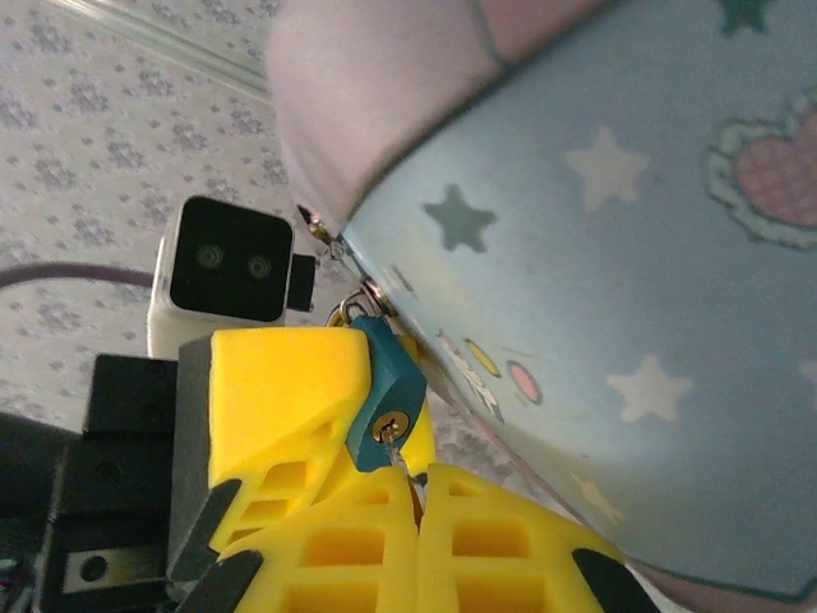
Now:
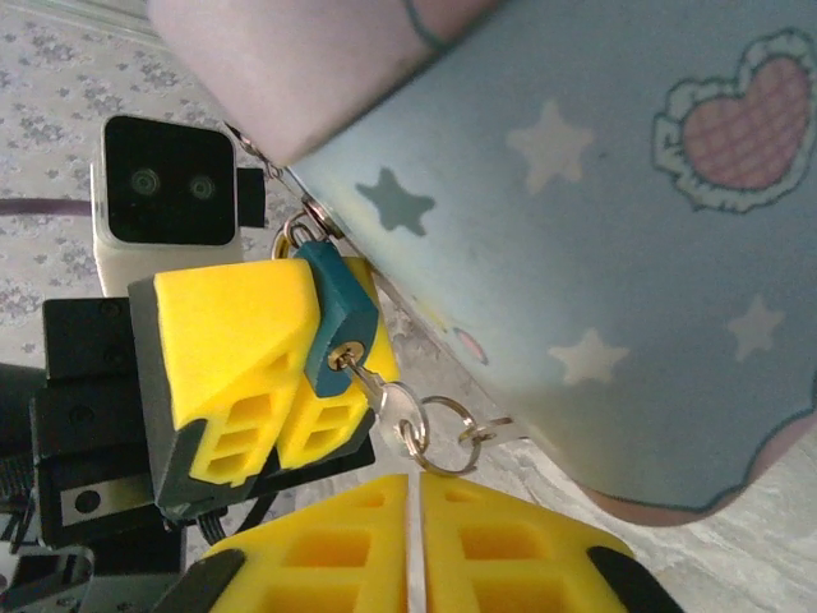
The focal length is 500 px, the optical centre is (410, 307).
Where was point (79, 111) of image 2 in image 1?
[164, 144]
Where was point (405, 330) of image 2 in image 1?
[460, 442]
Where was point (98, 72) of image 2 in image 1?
[191, 110]
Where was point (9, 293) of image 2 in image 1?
[53, 306]
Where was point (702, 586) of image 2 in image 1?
out of view
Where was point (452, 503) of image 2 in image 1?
on the gripper
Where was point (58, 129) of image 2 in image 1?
[140, 157]
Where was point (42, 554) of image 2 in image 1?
out of view
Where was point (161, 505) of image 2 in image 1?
moved
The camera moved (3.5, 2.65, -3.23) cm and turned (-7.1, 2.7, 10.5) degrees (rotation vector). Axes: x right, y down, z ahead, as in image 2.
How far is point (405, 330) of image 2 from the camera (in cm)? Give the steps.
In image 1: (460, 442)
Lens distortion: small
With the camera's turn undone = (460, 442) rotated by (7.1, -2.7, -10.5) degrees = (453, 368)
Shift in x = 453 - 405 = 48 px
Pixels from centre = 453 - 410 = 43 px
Depth = (focal length · move right - pixels from centre · move ahead) / shift = (500 · 3.5 - 43 · (-3.23)) / 48 = (1750 - (-138.89)) / 48 = 1888.89 / 48 = 39.4 cm
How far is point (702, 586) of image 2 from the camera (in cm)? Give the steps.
In image 1: out of view, so can't triangulate
Depth ≈ 16.2 cm
